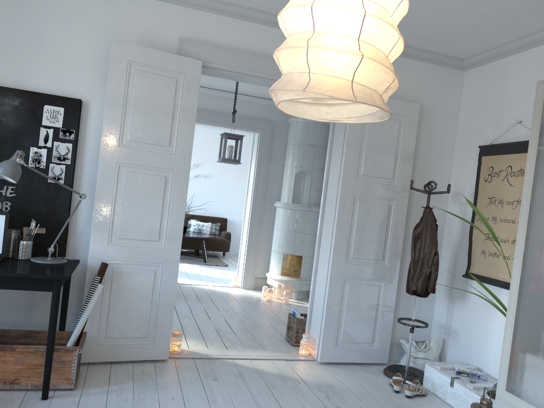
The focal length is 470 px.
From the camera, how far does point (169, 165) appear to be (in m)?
3.56

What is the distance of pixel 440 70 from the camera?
4.30 m

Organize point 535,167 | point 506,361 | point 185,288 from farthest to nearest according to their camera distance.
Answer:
1. point 185,288
2. point 535,167
3. point 506,361

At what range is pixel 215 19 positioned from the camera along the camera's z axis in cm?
370

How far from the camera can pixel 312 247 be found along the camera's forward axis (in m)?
6.65

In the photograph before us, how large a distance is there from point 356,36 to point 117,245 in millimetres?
2773

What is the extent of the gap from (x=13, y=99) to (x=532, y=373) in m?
4.99

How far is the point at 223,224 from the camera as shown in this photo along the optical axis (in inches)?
420

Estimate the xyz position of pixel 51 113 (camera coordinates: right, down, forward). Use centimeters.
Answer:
(-157, -71, 335)

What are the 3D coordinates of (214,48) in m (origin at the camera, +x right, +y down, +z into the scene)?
(-0.45, -1.28, 3.67)

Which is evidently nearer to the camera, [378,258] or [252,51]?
[252,51]

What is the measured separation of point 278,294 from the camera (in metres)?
6.49

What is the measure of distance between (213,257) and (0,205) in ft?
22.5

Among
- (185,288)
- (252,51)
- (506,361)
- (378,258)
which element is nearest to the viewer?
(506,361)

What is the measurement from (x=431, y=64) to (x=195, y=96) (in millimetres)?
2185

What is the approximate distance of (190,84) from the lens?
3.59m

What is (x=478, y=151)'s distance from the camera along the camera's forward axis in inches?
161

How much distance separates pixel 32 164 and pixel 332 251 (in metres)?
2.41

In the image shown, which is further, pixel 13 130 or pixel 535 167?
pixel 535 167

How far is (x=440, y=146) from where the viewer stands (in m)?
4.35

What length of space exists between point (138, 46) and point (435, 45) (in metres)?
2.45

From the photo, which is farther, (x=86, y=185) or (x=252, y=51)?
(x=252, y=51)

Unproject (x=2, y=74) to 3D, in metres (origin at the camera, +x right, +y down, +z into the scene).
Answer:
(-1.89, -0.97, 3.30)
